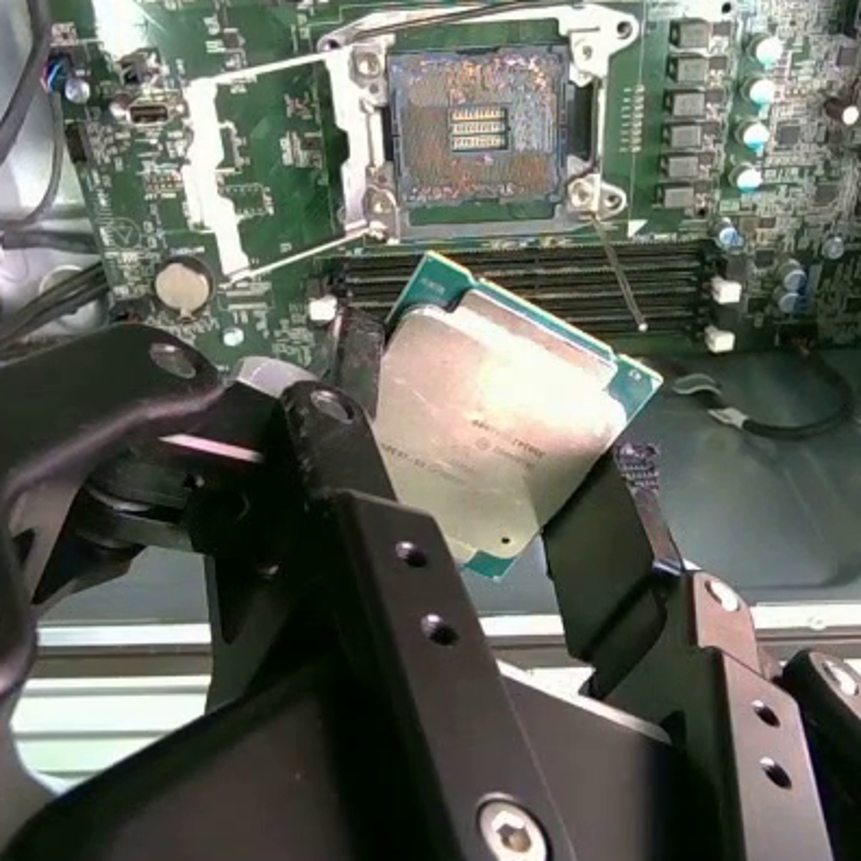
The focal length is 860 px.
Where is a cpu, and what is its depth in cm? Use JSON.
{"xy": [503, 416], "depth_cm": 14.3}
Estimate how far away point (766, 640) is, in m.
0.220
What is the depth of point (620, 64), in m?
0.279
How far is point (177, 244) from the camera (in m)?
0.320
